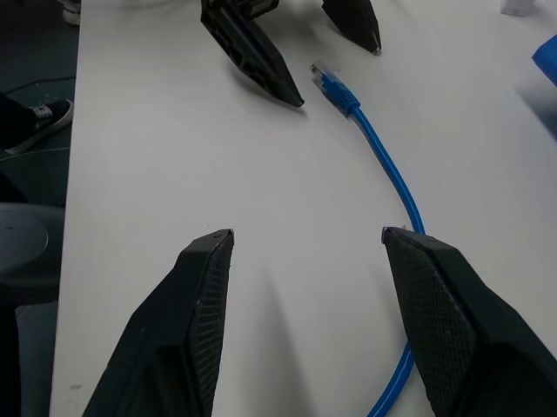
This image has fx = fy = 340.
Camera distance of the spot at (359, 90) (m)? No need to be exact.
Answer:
0.22
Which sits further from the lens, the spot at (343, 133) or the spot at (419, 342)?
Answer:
spot at (343, 133)
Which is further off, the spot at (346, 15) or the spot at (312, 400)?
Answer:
spot at (346, 15)
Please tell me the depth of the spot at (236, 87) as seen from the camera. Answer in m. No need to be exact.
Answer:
0.22
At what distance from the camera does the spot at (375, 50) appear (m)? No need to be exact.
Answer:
0.23
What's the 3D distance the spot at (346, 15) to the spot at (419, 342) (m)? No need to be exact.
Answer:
0.23
